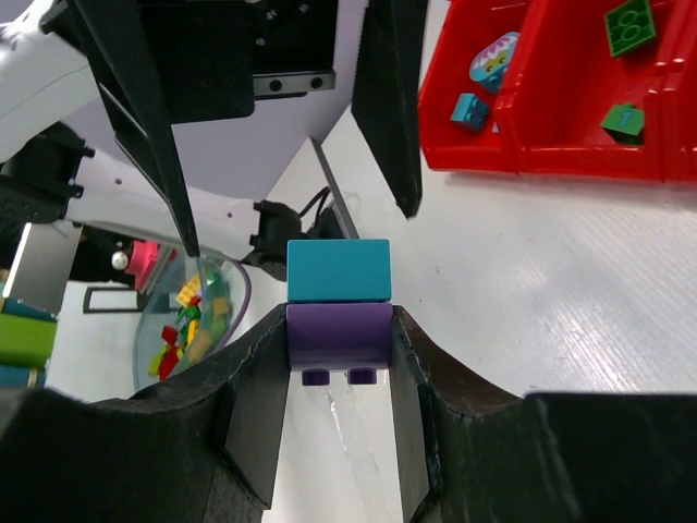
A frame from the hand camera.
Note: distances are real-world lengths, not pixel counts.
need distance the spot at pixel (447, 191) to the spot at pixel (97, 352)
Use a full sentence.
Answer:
The distance separating the spot at pixel (447, 191) and the spot at pixel (97, 352) is roughly 2.194 m.
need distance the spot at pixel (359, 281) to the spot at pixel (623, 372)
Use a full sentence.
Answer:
The distance separating the spot at pixel (359, 281) and the spot at pixel (623, 372) is roughly 0.276 m.
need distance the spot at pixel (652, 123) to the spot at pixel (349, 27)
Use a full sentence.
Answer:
The distance separating the spot at pixel (652, 123) and the spot at pixel (349, 27) is roughly 0.537 m.
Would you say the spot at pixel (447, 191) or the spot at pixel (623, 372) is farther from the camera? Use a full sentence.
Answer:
Between the spot at pixel (623, 372) and the spot at pixel (447, 191), the one that lies farther from the camera is the spot at pixel (447, 191).
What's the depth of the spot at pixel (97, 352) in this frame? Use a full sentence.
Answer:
The distance between the camera and the spot at pixel (97, 352) comes out to 2.105 m.
